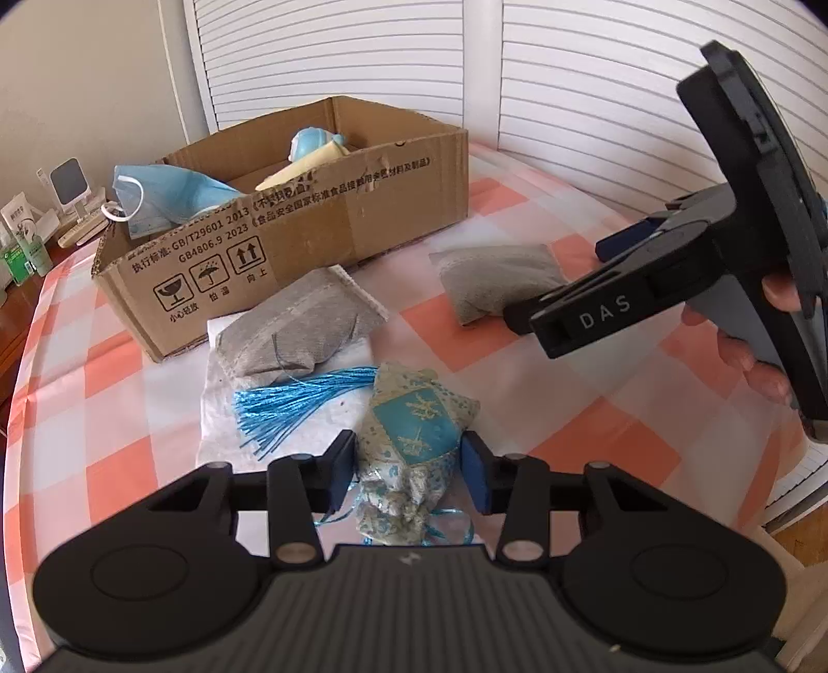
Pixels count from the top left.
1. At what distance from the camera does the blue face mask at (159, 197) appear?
9.8 in
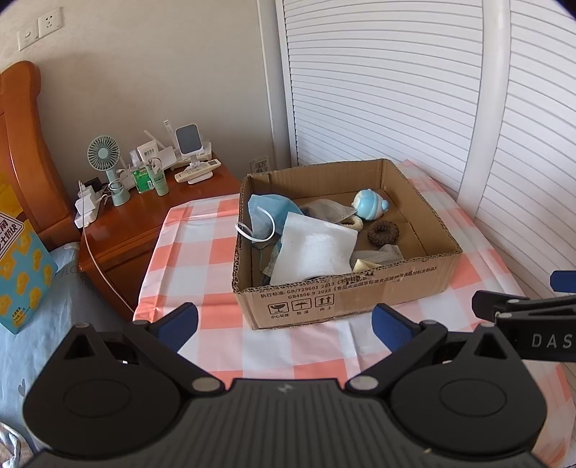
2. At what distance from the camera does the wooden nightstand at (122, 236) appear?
22.5 in
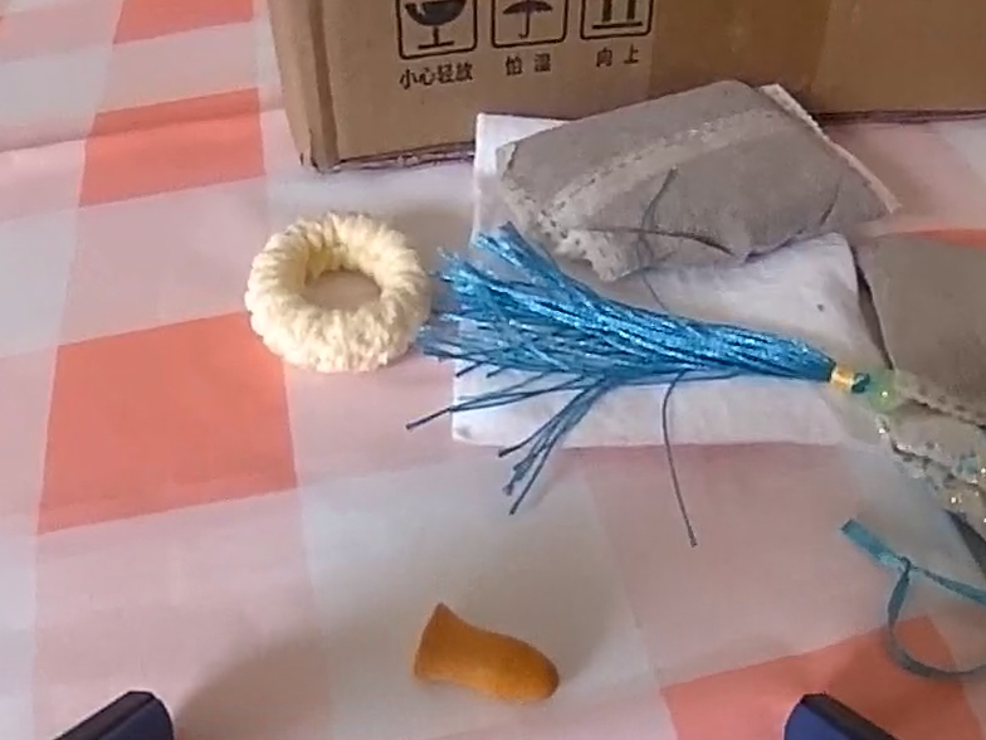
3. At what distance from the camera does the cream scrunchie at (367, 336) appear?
7.8 in
